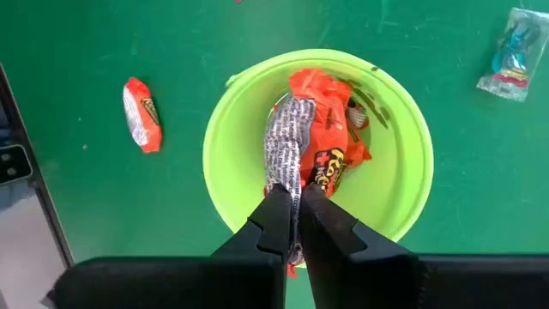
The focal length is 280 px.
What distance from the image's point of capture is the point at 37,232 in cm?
39.0

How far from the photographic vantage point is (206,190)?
328 millimetres

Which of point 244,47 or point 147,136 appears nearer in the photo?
point 244,47

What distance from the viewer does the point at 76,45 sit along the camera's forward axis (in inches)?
12.43

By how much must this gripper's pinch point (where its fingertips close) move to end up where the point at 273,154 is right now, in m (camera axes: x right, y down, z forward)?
(-0.011, -0.018, 0.002)

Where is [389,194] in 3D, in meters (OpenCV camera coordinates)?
(0.087, 0.031, 0.208)

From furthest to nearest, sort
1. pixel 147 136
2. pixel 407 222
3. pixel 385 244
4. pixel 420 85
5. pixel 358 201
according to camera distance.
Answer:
pixel 147 136
pixel 420 85
pixel 358 201
pixel 407 222
pixel 385 244

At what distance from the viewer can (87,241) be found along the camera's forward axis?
37.9 centimetres

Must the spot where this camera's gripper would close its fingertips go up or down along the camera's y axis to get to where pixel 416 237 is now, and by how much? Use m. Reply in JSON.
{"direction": "down", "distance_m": 0.071}

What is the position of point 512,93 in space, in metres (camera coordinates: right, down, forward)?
(0.204, -0.051, 0.235)

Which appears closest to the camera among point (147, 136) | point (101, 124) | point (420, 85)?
point (420, 85)

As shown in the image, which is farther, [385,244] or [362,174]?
[362,174]

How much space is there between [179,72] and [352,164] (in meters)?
0.204

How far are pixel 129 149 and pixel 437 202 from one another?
34.9 cm

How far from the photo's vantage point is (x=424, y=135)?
164mm

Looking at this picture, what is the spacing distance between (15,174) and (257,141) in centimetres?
31.1

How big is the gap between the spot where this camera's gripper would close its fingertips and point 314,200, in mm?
20

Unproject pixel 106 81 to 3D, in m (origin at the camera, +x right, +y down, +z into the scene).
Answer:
(-0.192, -0.083, 0.319)

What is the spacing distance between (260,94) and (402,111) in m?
0.102

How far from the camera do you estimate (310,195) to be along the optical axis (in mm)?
95

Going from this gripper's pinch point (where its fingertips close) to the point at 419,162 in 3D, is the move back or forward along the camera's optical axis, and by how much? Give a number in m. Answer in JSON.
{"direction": "forward", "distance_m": 0.065}

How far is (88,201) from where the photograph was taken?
14.29 inches

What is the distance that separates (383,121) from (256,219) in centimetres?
18.3

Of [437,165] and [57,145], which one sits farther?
[57,145]

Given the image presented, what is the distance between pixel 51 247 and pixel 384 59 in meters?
0.495

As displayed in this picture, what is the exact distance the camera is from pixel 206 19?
28.3cm

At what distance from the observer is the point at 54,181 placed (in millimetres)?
366
